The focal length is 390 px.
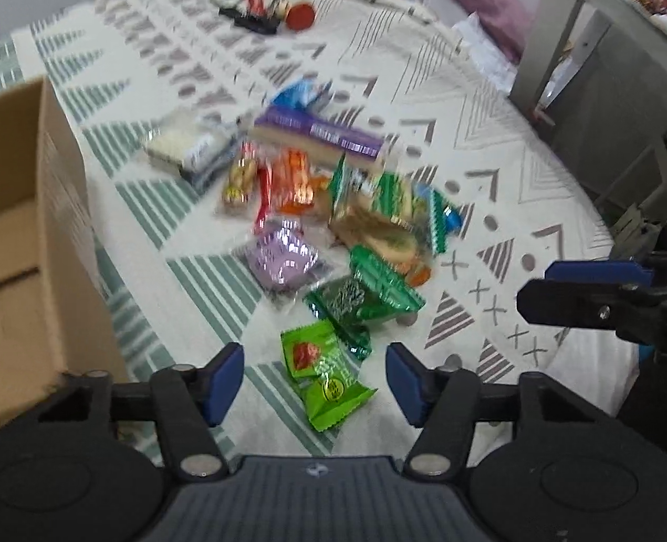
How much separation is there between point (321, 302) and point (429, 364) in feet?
0.267

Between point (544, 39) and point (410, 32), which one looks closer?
point (544, 39)

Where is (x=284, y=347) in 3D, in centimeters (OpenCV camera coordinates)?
(-2.7, 4.3, 21.4)

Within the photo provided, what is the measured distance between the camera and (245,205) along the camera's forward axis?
26.8cm

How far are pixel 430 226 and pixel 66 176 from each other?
23.2cm

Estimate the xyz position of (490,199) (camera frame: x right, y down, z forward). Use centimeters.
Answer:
(14.6, -6.5, 33.9)

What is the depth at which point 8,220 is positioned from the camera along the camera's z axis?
0.212 m

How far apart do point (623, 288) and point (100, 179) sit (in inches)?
13.00

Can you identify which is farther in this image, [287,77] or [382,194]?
[287,77]

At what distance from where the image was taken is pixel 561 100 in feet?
2.256

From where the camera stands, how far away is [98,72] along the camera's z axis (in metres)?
0.322

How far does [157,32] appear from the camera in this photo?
0.374 m

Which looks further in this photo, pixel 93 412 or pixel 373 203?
pixel 373 203

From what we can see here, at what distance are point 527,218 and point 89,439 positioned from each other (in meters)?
0.368

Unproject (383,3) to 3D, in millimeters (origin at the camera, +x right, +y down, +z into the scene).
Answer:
(74, -370, 448)

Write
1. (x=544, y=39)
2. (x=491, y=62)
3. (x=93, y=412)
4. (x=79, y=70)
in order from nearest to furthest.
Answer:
(x=93, y=412) → (x=79, y=70) → (x=544, y=39) → (x=491, y=62)

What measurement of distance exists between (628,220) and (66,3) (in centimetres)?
176.2

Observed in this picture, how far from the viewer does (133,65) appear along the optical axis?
0.335 metres

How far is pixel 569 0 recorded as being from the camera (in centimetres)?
27.5

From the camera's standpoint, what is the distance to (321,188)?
0.253 m

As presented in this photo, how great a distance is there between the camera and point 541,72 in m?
0.421

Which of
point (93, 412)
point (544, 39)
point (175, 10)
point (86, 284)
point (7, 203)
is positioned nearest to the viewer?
point (93, 412)

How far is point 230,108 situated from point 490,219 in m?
0.257
